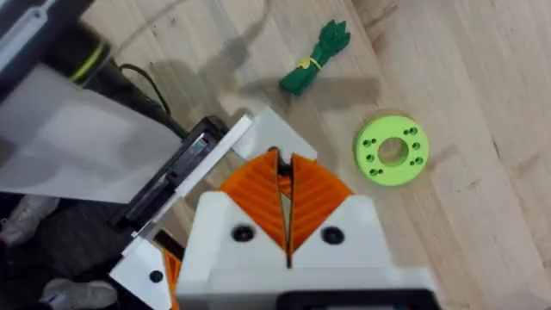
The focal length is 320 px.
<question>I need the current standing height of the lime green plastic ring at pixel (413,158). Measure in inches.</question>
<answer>It's 0.8 inches tall.</answer>
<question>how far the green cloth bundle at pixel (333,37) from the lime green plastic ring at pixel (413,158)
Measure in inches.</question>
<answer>Roughly 6.9 inches in a straight line.</answer>
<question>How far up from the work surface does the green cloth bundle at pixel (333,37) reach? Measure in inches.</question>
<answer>It's 1.1 inches tall.</answer>
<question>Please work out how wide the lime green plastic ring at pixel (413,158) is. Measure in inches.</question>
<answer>Maybe 3.5 inches.</answer>
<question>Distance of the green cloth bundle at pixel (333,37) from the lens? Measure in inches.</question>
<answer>Maybe 14.0 inches.</answer>
